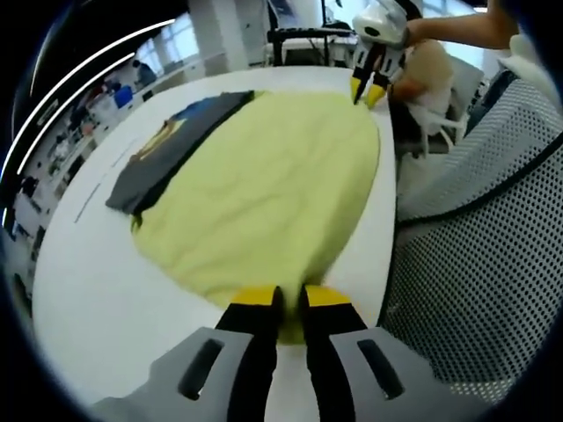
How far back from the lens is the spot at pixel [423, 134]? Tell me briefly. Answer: The spot at pixel [423, 134] sits 644 mm from the camera.
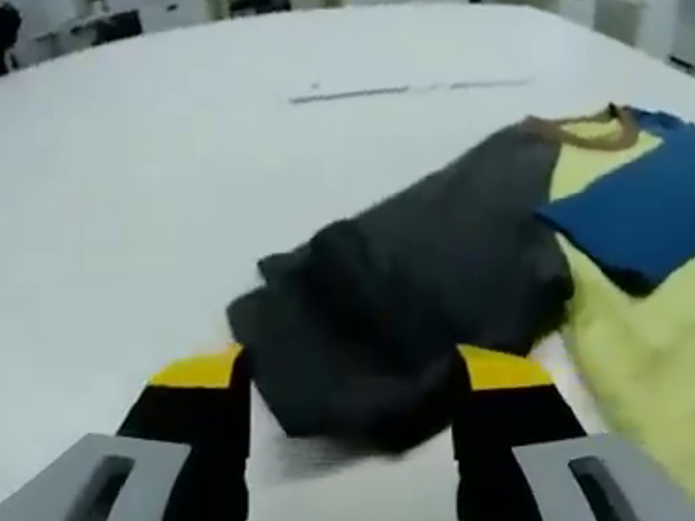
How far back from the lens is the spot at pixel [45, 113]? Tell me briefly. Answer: The spot at pixel [45, 113] sits 431 mm from the camera.
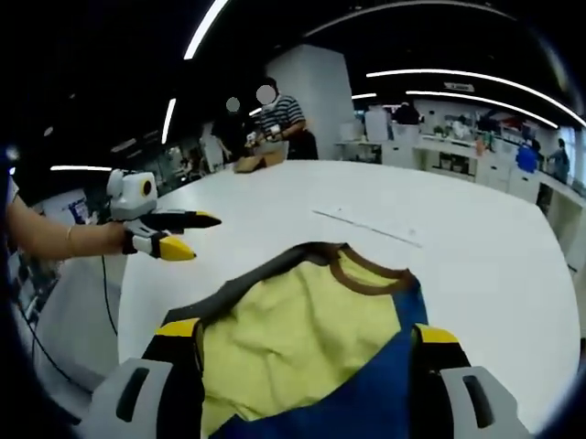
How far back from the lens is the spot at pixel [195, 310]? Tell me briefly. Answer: The spot at pixel [195, 310] sits 249 mm from the camera.
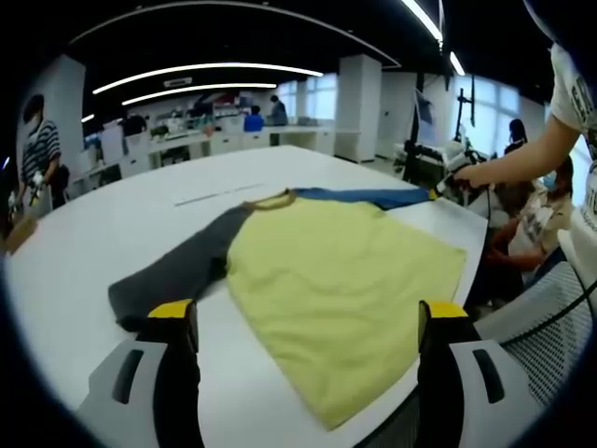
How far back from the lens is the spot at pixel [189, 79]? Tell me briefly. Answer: The spot at pixel [189, 79] sits 3569 mm from the camera.
